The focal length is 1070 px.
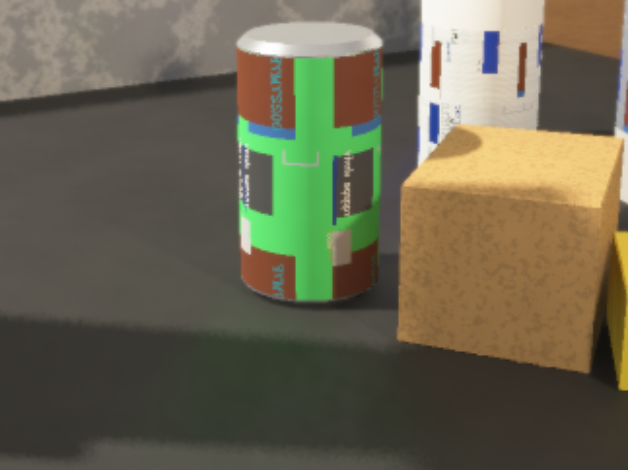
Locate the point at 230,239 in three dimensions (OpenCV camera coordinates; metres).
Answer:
(-0.045, 0.002, 0.577)

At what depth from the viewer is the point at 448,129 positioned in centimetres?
54.5

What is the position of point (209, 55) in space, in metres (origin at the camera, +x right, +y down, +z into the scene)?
(-0.094, -0.162, 0.951)

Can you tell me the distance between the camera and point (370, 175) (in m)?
0.49

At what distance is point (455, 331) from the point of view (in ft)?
1.50

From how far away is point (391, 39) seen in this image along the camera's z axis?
1044 millimetres

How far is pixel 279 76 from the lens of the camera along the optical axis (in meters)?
0.46

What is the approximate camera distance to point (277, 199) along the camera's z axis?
0.48m

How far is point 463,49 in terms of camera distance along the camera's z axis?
527mm

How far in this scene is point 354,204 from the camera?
48.4 cm

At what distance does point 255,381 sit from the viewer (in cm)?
43.3
